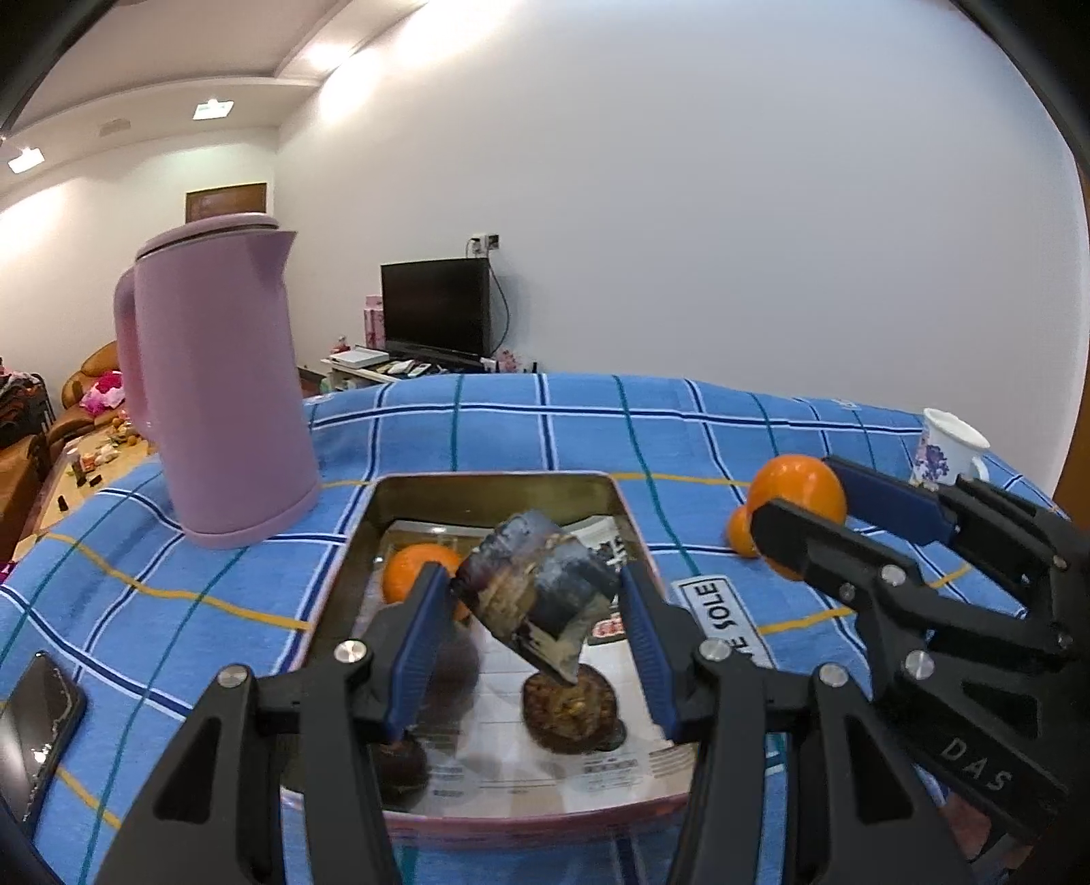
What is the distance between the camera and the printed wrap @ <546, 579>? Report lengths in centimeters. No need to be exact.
10
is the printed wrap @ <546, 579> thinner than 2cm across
no
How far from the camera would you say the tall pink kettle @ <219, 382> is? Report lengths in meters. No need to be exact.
0.21
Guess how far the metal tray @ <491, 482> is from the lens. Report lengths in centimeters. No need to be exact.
26
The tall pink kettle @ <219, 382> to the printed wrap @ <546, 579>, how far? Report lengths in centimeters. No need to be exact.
24
